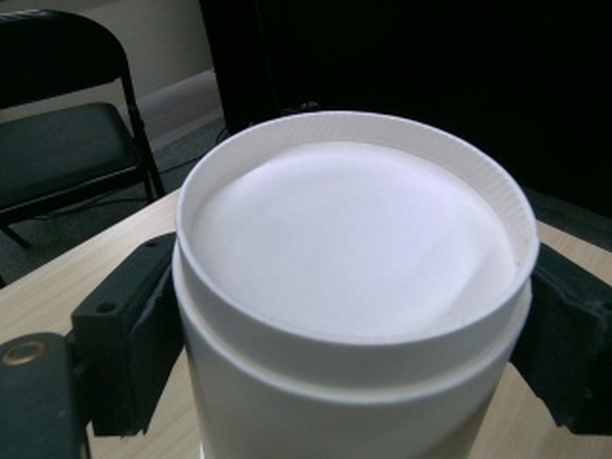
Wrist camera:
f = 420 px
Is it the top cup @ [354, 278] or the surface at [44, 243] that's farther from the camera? the surface at [44, 243]
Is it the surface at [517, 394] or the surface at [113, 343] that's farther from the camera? the surface at [517, 394]
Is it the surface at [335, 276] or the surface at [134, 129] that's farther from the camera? the surface at [134, 129]
